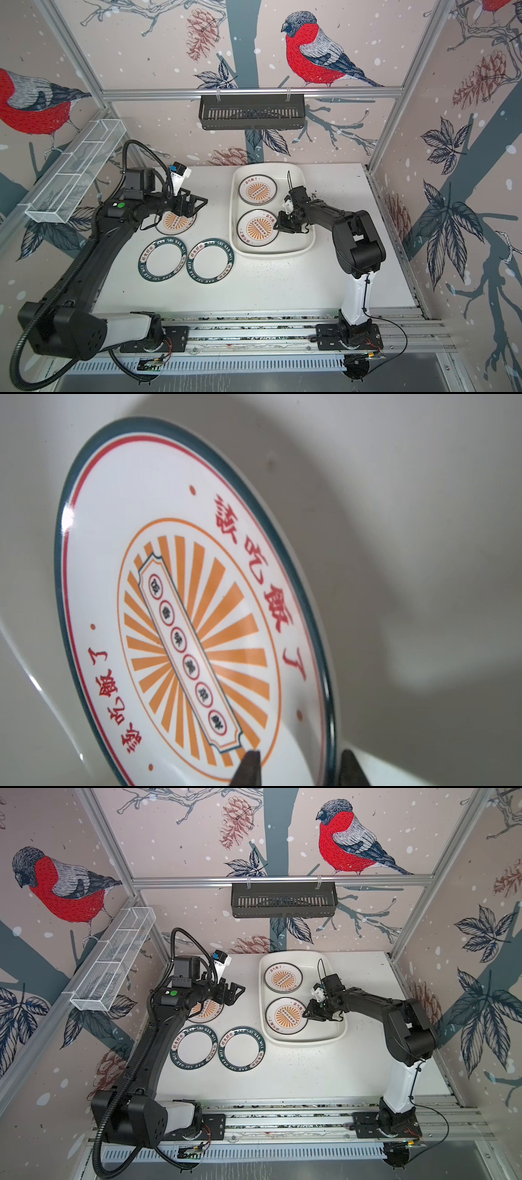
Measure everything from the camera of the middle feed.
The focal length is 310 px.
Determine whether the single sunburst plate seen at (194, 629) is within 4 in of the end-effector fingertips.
yes
